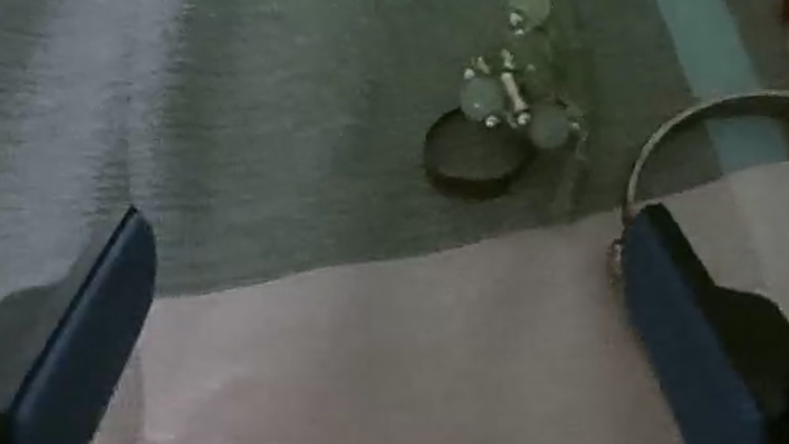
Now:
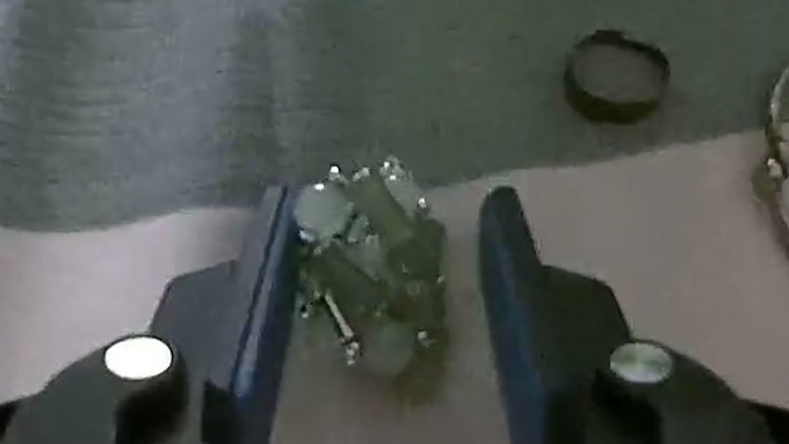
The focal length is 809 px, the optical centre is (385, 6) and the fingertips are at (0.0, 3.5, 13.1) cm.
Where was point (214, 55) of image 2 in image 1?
[86, 163]
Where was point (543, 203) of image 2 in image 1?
[369, 293]
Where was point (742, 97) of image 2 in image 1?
[604, 170]
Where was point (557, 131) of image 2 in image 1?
[398, 219]
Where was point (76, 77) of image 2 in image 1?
out of view
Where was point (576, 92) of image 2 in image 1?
[428, 173]
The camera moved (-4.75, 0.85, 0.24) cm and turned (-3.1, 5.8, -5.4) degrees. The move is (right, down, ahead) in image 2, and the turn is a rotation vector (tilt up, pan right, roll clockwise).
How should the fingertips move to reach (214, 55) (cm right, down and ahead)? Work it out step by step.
In image 1: (86, 163)
Lens distortion: too large to triangulate
Depth by eye ≈ 14.9 cm
Right of the camera = (x − centre x) × depth ÷ focal length = (214 − 385) × 14.9 ÷ 809 = -3.1 cm
Down from the camera = (y − centre y) × depth ÷ focal length = (55 − 6) × 14.9 ÷ 809 = 0.9 cm
Offset = (right, down, depth) − fingertips = (-3.1, 0.9, 14.9) − (0.0, 3.5, 13.1) = (-3.1, -2.6, 1.8) cm
Would the fingertips close on that exact spot? no
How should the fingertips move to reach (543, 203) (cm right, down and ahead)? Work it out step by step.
In image 1: (369, 293)
Lens distortion: small
With the camera's turn undone = (369, 293) rotated by (3.1, -5.8, 5.4) degrees = (263, 240)
Parallax in x = 263 − 543 = -280 px
Pixels from centre = 263 − 385 = -122 px
Depth = (focal length × move right − pixels from centre × move ahead) ÷ parallax = (809 × (-4.75) − (-122) × 0.24) ÷ (-280) = (-3842.75 − (-29.28)) ÷ (-280) = -3813.47 ÷ (-280) = 13.6 cm
Right of the camera = (x − centre x) × depth ÷ focal length = (543 − 385) × 13.6 ÷ 809 = 2.7 cm
Down from the camera = (y − centre y) × depth ÷ focal length = (203 − 6) × 13.6 ÷ 809 = 3.3 cm
Offset = (right, down, depth) − fingertips = (2.7, 3.3, 13.6) − (0.0, 3.5, 13.1) = (2.7, -0.2, 0.5) cm
Would the fingertips close on that exact spot? maybe
